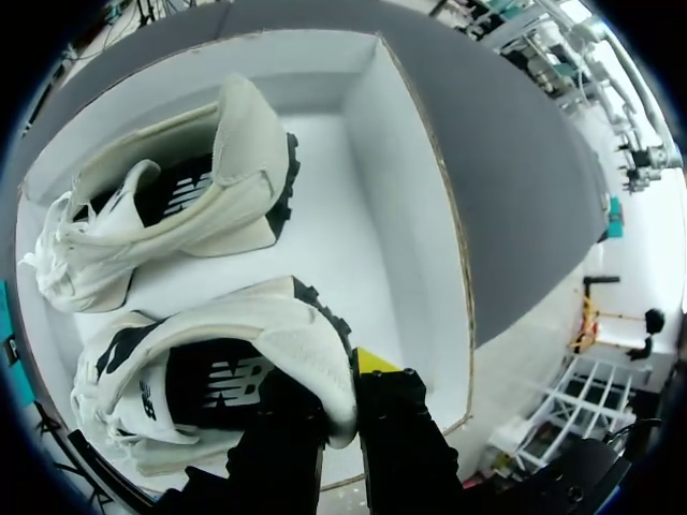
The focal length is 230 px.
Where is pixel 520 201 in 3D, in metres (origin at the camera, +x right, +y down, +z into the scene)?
(0.293, -0.103, 0.285)

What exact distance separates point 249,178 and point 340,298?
0.129m

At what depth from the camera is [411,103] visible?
107 millimetres

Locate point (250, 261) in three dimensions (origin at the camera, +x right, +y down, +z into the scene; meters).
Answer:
(-0.076, -0.002, 0.172)

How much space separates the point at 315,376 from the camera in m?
0.077

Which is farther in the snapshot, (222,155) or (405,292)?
(405,292)

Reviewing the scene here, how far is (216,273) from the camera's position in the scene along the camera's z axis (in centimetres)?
16.3

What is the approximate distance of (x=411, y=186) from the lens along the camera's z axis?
135 millimetres

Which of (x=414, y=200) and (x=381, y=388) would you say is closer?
(x=381, y=388)

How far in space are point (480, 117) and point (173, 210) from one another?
16.62 inches

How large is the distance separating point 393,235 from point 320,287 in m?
0.073

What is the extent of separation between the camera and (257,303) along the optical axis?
3.74 inches

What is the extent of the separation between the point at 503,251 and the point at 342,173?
24.8 centimetres

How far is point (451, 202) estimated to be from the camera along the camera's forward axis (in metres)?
0.112

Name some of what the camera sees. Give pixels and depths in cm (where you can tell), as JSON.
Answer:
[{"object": "white shoe", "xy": [215, 377]}, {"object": "white shoebox", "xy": [414, 194], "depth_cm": 13.4}]

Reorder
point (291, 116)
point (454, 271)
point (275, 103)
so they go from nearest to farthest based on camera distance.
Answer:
point (454, 271) < point (275, 103) < point (291, 116)

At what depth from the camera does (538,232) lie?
0.999 ft

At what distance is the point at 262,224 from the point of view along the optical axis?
0.496 feet
